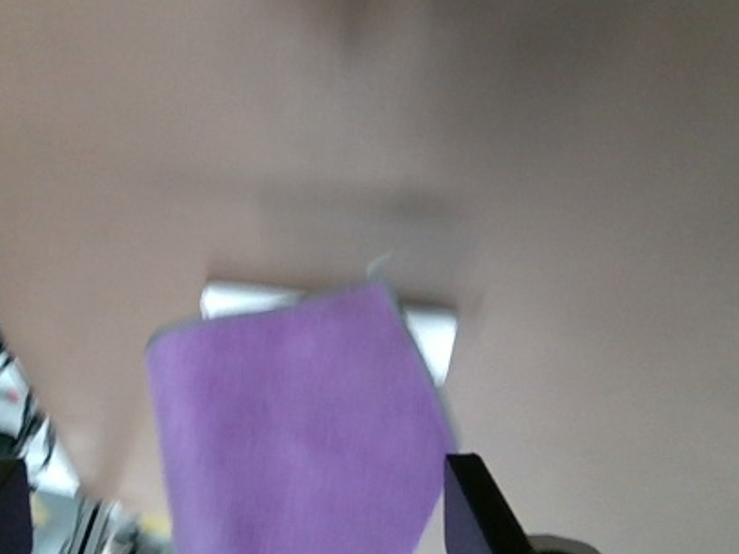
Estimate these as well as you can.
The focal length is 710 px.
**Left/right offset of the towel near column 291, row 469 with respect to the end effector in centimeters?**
1.3 to the right

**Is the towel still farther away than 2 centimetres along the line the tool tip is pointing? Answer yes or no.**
yes

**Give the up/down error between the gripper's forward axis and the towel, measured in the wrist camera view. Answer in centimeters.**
1.9 down

